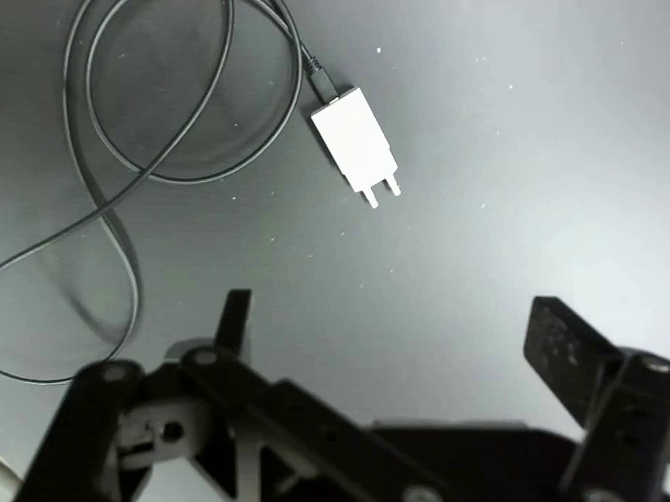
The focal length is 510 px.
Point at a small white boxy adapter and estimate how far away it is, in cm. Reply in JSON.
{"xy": [345, 123], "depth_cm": 36.0}
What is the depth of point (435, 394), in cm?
47.4
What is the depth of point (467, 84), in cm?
36.9
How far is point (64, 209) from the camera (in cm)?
40.6
